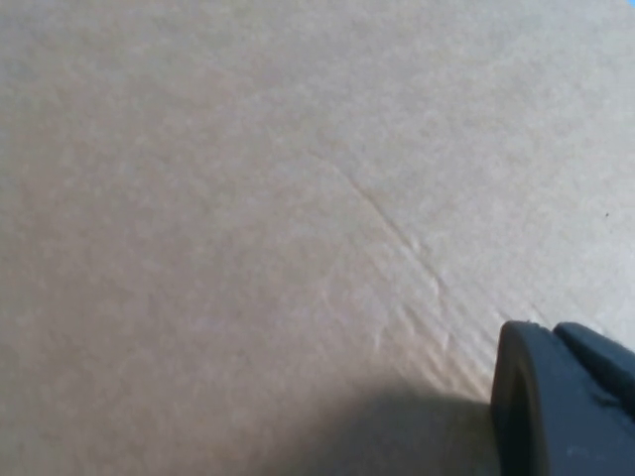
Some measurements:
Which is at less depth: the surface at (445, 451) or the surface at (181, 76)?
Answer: The surface at (445, 451).
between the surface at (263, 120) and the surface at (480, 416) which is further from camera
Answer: The surface at (263, 120).
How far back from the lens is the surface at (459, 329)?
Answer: 5.2 in.
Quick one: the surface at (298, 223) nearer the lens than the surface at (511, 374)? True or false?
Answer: False.
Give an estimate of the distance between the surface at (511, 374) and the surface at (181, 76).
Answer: 4.1 in.
